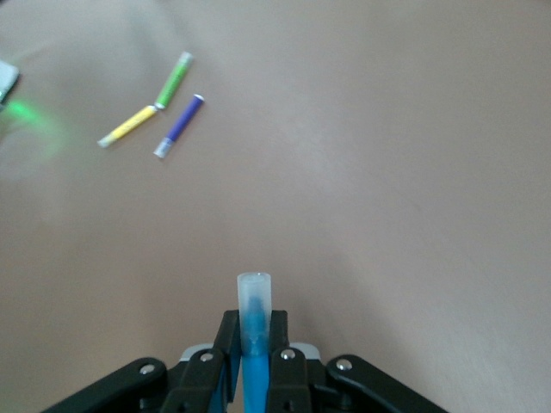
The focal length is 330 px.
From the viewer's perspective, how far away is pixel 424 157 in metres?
0.404

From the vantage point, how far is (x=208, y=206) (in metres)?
0.498

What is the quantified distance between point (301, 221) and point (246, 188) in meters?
0.104

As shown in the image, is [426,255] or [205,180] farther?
[205,180]

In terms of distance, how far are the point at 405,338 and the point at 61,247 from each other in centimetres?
57.5

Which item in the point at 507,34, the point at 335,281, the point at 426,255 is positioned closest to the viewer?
the point at 426,255

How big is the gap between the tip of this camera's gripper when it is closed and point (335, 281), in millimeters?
236

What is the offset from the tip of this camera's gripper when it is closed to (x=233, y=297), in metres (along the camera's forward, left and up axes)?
(0.260, 0.045, -0.054)

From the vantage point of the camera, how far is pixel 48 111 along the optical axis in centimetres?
81.2

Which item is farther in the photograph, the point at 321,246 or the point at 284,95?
the point at 284,95

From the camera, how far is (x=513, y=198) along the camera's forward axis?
0.349 m

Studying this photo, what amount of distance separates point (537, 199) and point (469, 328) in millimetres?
152

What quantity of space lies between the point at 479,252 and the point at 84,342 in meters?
0.532

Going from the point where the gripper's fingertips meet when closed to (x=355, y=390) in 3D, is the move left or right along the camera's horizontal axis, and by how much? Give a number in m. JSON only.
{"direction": "right", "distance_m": 0.034}

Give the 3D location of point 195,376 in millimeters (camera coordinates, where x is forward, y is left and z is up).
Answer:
(105, 26, -54)

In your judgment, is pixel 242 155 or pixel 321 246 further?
pixel 242 155

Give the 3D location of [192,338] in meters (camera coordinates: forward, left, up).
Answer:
(0.422, 0.108, -0.166)

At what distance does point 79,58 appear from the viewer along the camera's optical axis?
34.09 inches

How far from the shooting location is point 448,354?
1.036ft

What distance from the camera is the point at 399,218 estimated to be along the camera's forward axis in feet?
1.264

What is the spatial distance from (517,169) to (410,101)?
15.5cm

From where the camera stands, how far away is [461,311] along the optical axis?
0.326 meters

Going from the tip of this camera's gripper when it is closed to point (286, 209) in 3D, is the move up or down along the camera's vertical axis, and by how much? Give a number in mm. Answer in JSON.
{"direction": "up", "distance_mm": 58}

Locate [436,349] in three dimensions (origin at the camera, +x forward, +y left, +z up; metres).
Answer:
(0.321, -0.155, -0.138)

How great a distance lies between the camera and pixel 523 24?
42.5 centimetres

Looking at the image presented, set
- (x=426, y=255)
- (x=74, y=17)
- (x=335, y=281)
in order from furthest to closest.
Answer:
(x=74, y=17), (x=335, y=281), (x=426, y=255)

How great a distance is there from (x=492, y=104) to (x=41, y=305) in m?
0.727
